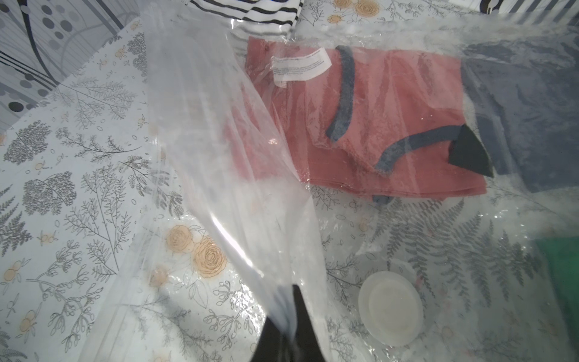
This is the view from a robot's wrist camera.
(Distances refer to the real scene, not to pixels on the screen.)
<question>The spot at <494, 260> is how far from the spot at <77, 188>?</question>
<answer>around 0.46 m</answer>
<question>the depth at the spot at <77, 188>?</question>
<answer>around 0.24 m</answer>
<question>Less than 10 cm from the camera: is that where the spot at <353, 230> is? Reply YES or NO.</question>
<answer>NO</answer>
